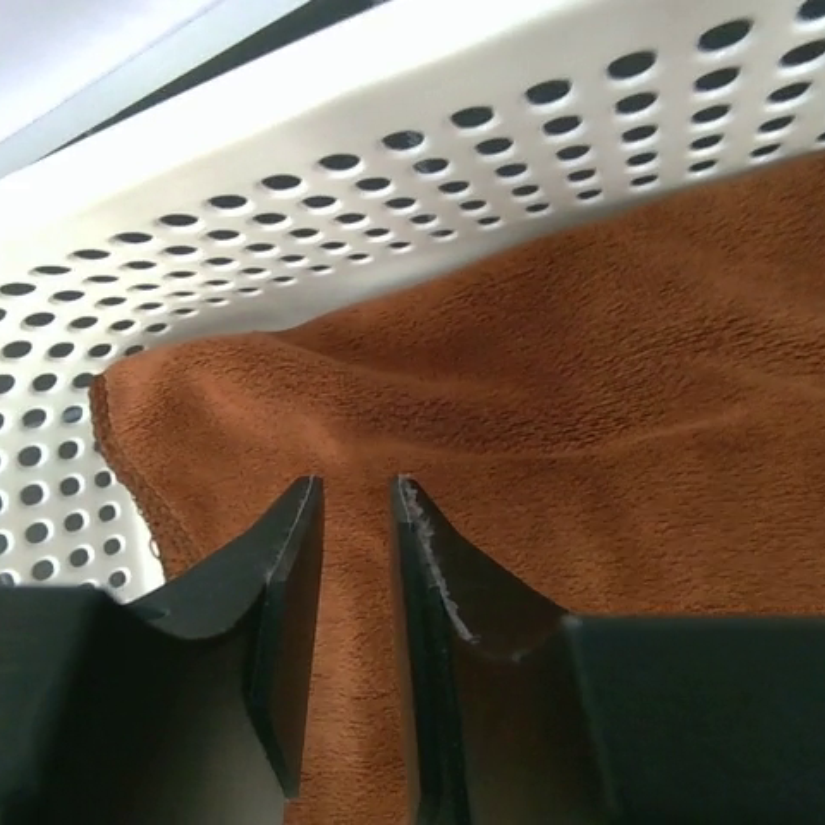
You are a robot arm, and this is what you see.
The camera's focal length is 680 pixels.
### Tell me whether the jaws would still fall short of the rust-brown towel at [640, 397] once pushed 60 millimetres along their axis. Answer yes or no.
no

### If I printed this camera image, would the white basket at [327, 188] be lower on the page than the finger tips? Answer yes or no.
no

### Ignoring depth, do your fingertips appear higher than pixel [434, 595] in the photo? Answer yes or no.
yes

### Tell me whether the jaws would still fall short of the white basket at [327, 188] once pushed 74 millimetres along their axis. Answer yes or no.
no

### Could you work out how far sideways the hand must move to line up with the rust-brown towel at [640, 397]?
6.8 centimetres to the right

